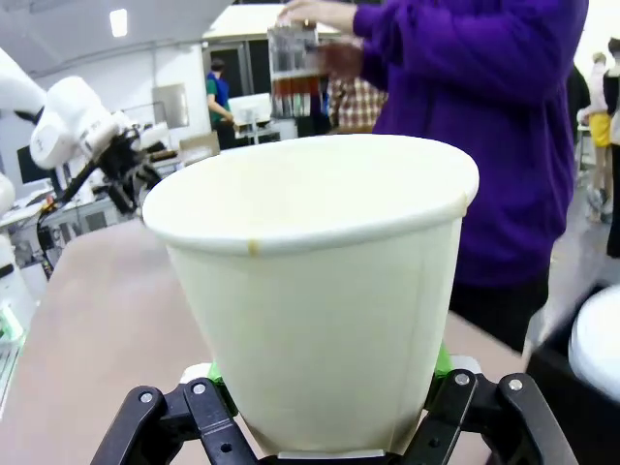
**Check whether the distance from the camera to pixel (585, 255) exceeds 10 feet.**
No.

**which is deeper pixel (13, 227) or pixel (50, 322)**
Pixel (13, 227).

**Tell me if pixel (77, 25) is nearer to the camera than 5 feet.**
No.

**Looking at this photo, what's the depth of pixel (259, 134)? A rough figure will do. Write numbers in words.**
Seventeen feet.

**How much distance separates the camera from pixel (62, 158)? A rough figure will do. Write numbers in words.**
Two feet.

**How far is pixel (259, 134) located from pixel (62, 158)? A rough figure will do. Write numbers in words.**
Sixteen feet.

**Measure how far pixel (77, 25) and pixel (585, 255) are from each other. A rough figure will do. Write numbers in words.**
Twenty-one feet.

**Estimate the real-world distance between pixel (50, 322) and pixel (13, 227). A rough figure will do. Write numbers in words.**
Six feet.

